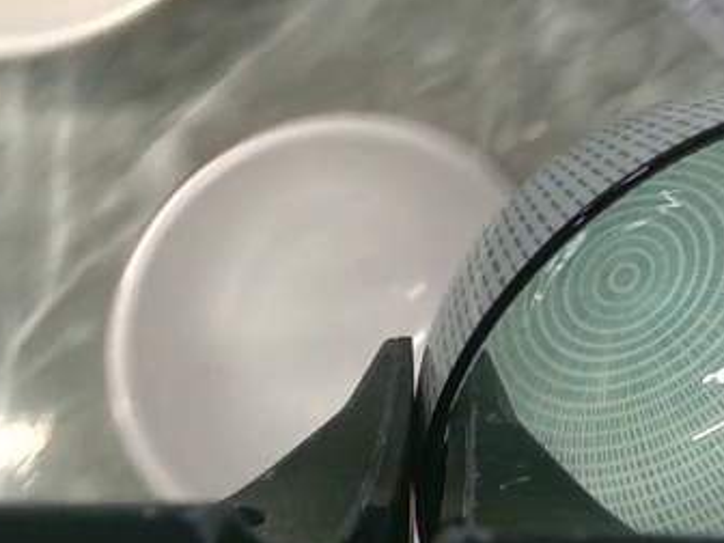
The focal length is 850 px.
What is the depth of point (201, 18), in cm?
24.8
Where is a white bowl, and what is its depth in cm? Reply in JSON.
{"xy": [279, 302], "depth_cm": 26.6}
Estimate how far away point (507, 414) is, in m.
0.108
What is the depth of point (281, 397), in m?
0.270
